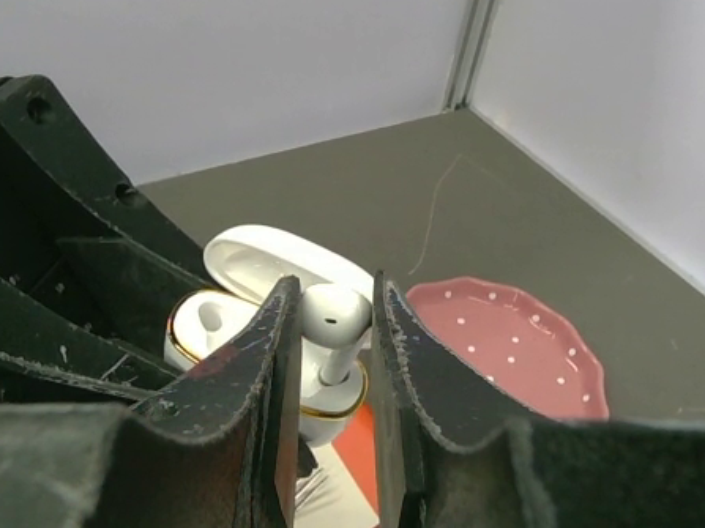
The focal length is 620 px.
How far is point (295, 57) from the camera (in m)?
0.733
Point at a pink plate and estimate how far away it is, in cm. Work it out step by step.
Location: (508, 336)
Endpoints: (434, 282), (608, 408)
Apparent size = sqrt((608 - 434)^2 + (408 - 282)^2) = 215 px
True size: about 17.9 cm
Distance from the camera = focal length * true size / apparent size = 620 * 17.9 / 215 = 51.6 cm
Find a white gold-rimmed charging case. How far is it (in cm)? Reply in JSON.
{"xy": [249, 257], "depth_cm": 16.2}
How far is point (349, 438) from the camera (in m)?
0.458
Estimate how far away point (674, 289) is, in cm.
65.4
